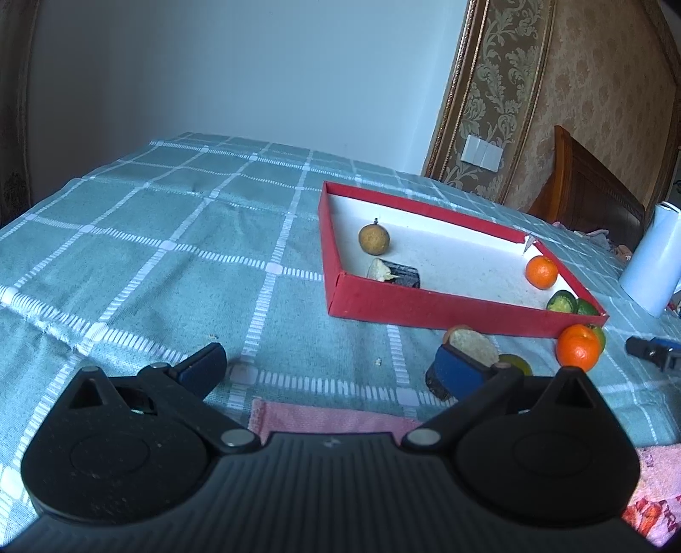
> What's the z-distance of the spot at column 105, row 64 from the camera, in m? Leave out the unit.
0.547
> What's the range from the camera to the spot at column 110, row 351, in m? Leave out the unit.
0.136
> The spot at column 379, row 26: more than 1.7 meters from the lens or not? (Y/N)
N
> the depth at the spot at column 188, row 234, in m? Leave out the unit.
0.256
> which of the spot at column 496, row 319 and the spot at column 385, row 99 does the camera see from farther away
spot at column 385, row 99
